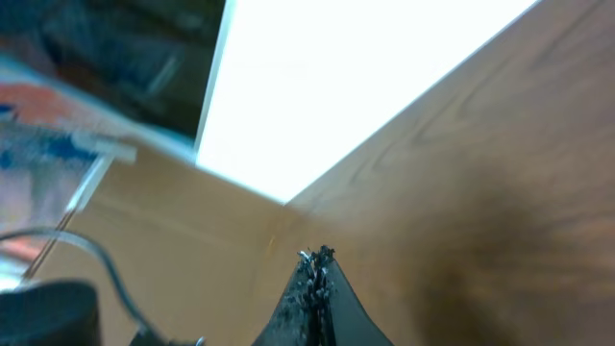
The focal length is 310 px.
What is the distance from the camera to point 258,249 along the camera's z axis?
1059mm

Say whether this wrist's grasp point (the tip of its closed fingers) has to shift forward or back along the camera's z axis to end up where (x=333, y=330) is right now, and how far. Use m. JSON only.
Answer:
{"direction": "back", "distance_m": 0.034}

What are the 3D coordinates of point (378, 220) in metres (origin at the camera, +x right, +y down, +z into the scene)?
(0.121, 0.081, 0.514)

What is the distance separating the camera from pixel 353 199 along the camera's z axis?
63.5 cm

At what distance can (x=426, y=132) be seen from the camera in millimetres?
492

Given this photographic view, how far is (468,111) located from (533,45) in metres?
0.10

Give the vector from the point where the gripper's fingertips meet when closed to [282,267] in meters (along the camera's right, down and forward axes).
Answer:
(-0.063, 0.232, 0.770)

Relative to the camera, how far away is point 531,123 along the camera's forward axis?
31.8cm

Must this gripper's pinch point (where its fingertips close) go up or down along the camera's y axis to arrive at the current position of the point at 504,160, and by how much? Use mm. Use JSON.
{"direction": "up", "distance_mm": 46}

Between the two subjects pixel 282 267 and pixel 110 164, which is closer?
pixel 282 267

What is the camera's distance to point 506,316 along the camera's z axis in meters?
0.26

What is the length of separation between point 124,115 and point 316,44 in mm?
795

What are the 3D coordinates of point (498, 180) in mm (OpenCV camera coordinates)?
(204, 9, 327)

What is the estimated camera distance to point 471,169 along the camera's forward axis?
1.207 feet

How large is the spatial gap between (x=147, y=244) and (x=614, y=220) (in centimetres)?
101.1

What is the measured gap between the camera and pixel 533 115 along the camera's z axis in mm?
319

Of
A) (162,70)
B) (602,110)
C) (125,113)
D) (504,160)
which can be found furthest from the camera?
(162,70)

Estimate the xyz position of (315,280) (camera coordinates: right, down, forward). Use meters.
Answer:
(0.003, 0.028, 0.082)

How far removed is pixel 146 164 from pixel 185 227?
24.2cm

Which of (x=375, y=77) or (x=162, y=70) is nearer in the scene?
(x=375, y=77)

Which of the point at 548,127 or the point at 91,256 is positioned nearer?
the point at 548,127

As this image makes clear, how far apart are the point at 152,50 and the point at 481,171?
1.17 m

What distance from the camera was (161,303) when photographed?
0.90m

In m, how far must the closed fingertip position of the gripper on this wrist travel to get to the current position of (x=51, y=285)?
0.22

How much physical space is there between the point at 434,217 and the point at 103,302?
0.90 m

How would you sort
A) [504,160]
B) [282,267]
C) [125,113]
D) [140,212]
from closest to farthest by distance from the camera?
1. [504,160]
2. [282,267]
3. [140,212]
4. [125,113]

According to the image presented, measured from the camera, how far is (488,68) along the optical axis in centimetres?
41.6
